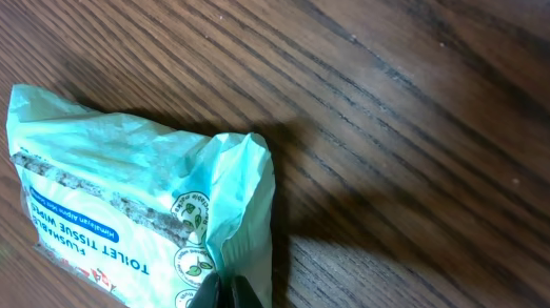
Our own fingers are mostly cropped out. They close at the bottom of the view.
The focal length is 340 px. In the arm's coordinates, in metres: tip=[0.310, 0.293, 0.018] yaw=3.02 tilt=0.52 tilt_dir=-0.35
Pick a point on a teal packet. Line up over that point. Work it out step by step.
Teal packet: pixel (148, 194)
Going straight down, the gripper lands at: (251, 262)
Error right in the image ≈ -0.027 m
Error up in the image ≈ 0.024 m
Image right, in the arm's axes = (cos(yaw), sin(yaw)) = (cos(3.02), sin(3.02)) = (-0.993, 0.121)
Image up, in the arm's axes = (-sin(yaw), cos(yaw)) = (-0.121, -0.993)
Move = error right × image right + error up × image up = -0.027 × (-0.993, 0.121) + 0.024 × (-0.121, -0.993) = (0.024, -0.027) m
New position = tip + move = (0.310, 0.293) + (0.024, -0.027) = (0.334, 0.266) m
Distance to move = √(0.024² + (-0.027)²) = 0.036 m
Already lined up (within 0.02 m)? 0.036 ≥ 0.02, so no
